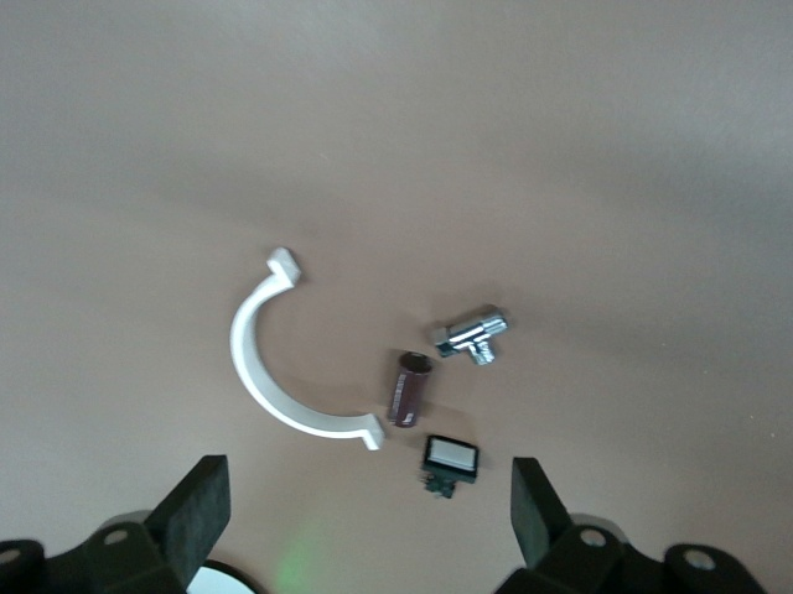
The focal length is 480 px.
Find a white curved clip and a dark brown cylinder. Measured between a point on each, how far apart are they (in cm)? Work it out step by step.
White curved clip: at (301, 417), depth: about 44.9 cm
Dark brown cylinder: at (414, 364), depth: about 40.1 cm
Difference across the image: about 11.8 cm
Depth difference = 44.9 - 40.1 = 4.8 cm
Straight-line distance = sqrt(difference across the image^2 + depth difference^2) = sqrt(11.8^2 + 4.8^2) = 12.7 cm
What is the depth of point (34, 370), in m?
0.50
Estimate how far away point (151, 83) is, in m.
0.35
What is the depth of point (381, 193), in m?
0.36
